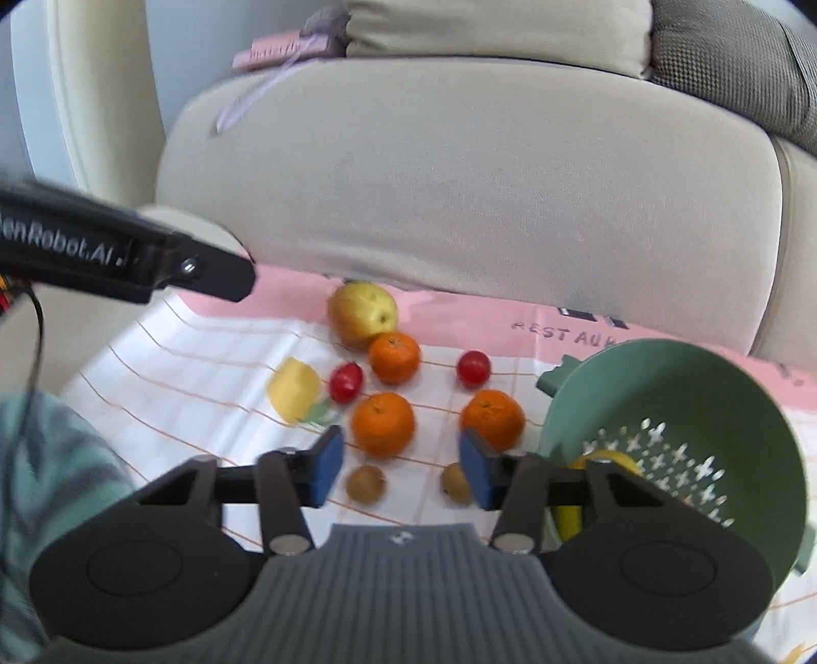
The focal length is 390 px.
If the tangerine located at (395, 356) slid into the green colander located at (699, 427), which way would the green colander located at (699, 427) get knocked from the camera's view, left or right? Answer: Right
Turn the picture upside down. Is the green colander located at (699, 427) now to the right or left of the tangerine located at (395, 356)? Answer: Left
